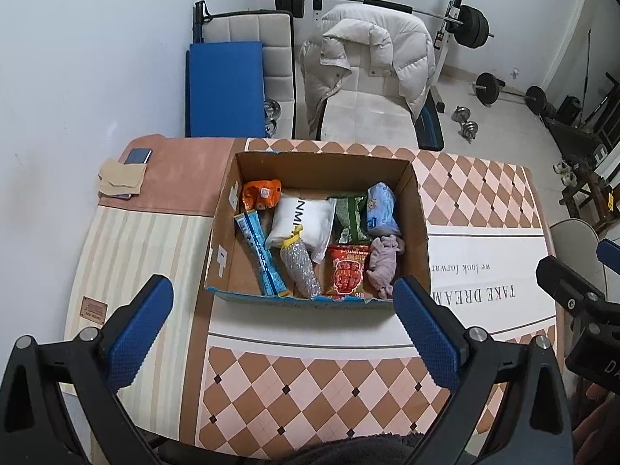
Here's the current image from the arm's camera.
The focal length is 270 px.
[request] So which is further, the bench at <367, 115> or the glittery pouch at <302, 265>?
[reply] the bench
